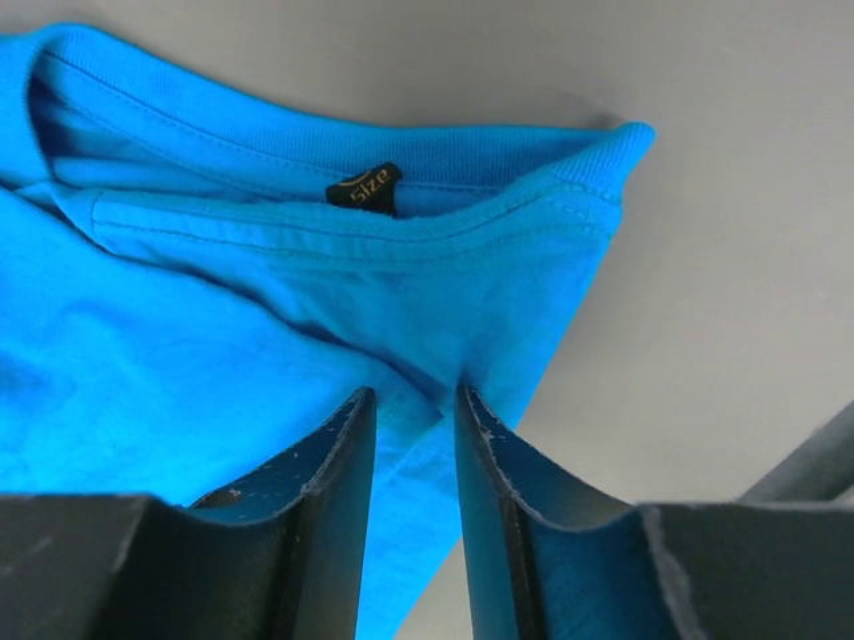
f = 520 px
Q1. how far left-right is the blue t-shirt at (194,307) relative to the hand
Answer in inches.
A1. Probably 2.3 in to the left.

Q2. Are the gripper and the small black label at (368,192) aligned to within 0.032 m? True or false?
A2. False

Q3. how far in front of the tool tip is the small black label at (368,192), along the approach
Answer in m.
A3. That'd be 0.021 m.

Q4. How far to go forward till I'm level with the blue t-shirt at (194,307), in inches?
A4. Something like 0.4 in.

